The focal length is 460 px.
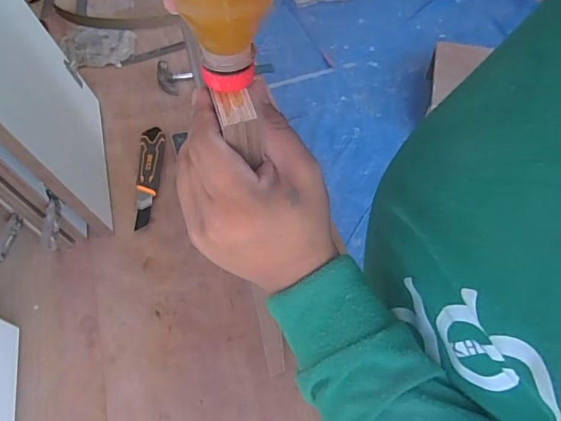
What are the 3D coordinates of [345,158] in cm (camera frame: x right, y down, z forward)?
(23.2, -19.2, 172.0)

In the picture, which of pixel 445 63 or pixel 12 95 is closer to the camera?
pixel 12 95

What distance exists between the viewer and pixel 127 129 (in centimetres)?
88.2

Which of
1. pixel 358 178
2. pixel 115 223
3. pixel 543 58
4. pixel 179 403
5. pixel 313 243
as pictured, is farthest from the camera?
pixel 358 178

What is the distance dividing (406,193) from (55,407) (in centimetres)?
54.0

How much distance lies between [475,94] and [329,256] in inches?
4.94

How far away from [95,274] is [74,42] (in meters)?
0.631

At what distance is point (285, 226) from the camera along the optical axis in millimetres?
262

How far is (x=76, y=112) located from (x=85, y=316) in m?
0.405

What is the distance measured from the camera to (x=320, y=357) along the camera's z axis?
272mm

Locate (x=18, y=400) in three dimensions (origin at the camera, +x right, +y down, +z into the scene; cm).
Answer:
(-36.2, 26.4, 60.3)

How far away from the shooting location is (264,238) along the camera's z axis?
0.258m

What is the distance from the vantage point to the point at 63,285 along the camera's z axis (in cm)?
67.9

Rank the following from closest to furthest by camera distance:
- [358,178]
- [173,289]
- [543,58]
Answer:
[543,58] < [173,289] < [358,178]

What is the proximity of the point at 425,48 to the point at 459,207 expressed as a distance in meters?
1.979

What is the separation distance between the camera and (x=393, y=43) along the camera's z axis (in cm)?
203.4

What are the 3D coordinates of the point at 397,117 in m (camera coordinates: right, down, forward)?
(0.452, -0.365, 1.857)

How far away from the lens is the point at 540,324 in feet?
0.694

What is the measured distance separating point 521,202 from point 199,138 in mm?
163

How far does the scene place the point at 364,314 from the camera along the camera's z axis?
0.905 ft

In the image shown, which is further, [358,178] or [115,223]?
[358,178]

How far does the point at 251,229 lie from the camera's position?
25.2 centimetres

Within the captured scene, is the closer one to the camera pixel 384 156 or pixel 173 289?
pixel 173 289
